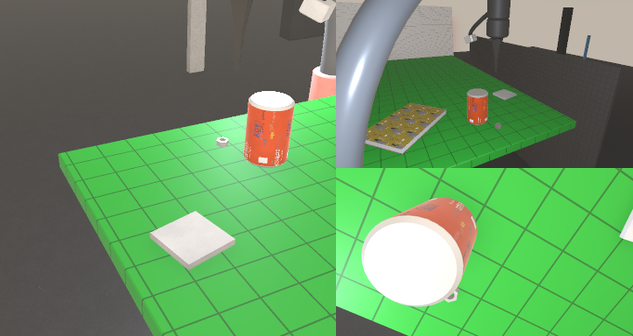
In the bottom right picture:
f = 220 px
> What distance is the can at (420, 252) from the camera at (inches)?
roughly 6.6 inches
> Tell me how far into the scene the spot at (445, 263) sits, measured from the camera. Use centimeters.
roughly 16.9 centimeters
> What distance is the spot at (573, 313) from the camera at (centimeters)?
roughly 30.5 centimeters
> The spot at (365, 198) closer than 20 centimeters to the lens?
nope
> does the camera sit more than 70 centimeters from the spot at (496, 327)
nope
